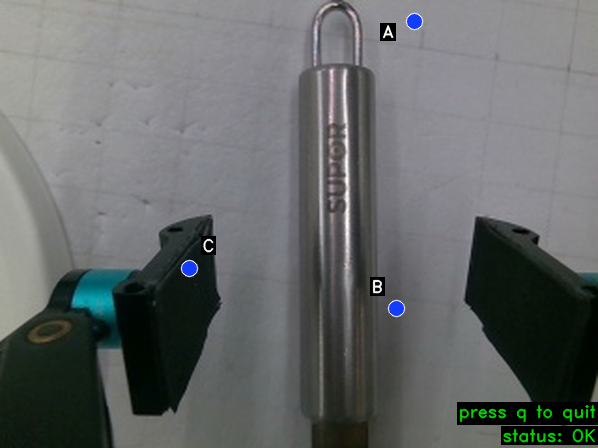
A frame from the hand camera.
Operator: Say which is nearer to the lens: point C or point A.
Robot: point C
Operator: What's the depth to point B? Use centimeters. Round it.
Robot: approximately 13 centimetres
